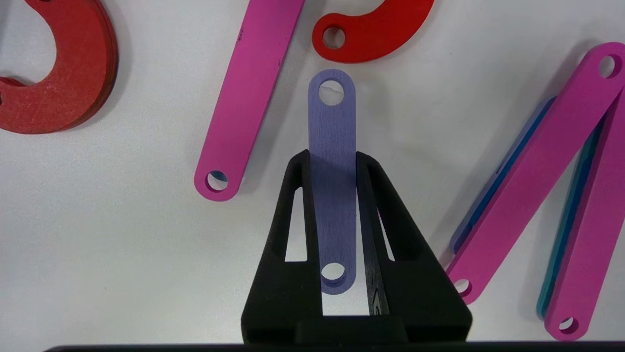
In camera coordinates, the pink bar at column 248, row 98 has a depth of 0.128 m.
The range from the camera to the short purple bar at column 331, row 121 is 0.120 m.
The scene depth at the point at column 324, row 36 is 0.134 m.
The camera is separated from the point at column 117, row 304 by 0.157 m.
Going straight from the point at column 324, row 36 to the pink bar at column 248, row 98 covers 0.042 m.
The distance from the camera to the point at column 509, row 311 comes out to 0.167 m.
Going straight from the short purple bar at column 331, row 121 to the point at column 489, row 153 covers 0.083 m.
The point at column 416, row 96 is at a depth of 0.142 m.
